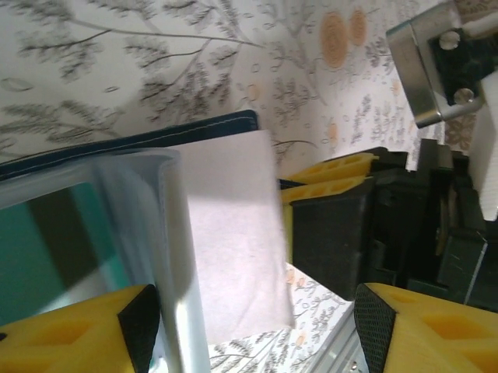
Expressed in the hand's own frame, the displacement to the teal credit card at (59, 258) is 7.0 cm left, 0.2 cm up and 1.5 cm forward.
